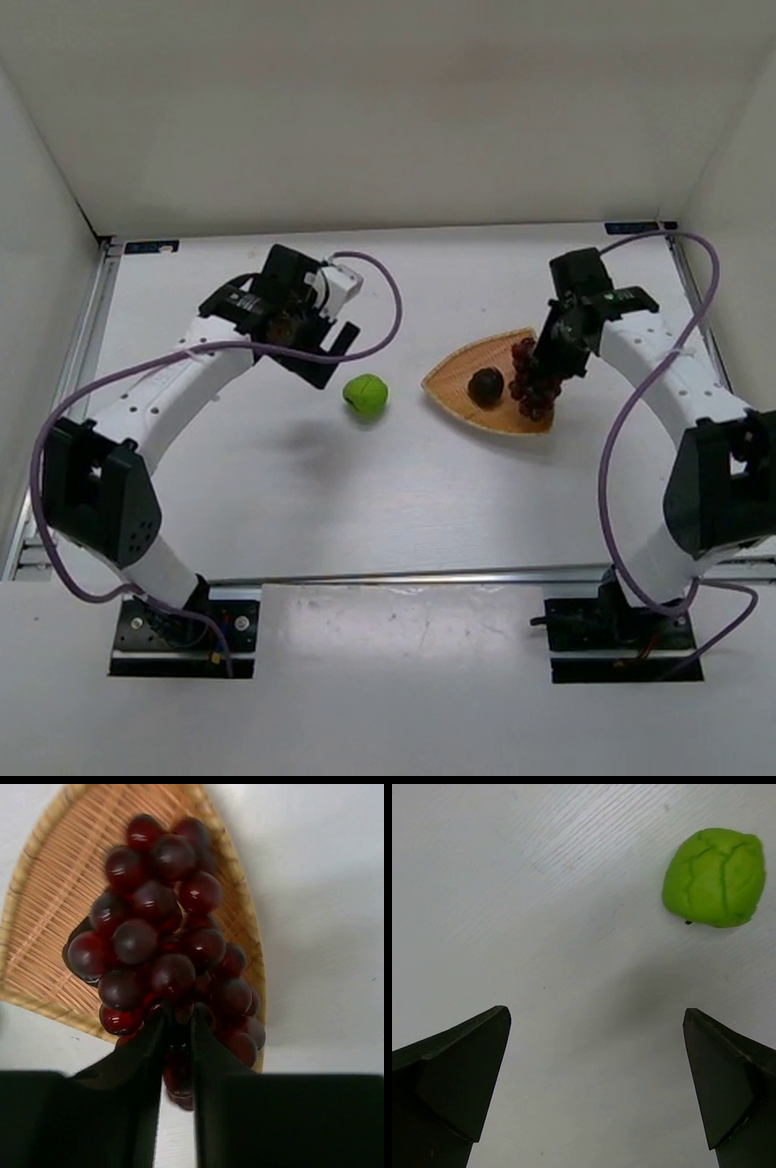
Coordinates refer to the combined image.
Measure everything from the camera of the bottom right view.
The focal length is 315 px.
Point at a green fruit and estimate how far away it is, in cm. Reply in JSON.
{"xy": [715, 877], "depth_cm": 19.7}
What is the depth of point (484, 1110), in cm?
12.4
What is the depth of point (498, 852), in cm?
27.5
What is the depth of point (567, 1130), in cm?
36.4
